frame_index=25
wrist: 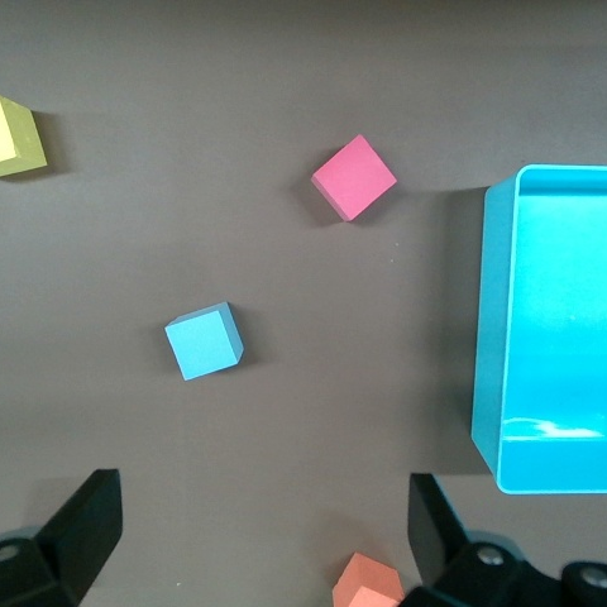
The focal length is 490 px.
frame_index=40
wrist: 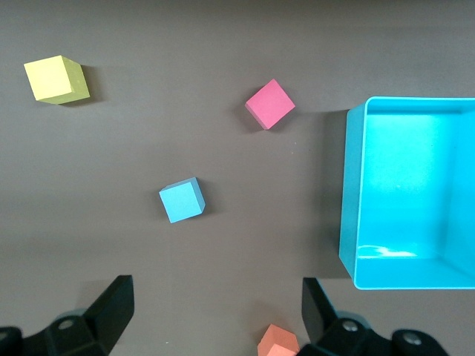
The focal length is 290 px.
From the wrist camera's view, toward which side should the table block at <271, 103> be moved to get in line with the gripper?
left
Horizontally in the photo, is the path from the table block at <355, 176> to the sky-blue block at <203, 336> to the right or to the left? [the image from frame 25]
left
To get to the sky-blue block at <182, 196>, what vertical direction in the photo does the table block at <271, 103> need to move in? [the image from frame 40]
down
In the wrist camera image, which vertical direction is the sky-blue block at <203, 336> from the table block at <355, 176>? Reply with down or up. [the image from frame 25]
down
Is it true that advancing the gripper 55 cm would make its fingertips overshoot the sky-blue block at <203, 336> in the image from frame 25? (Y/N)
Y
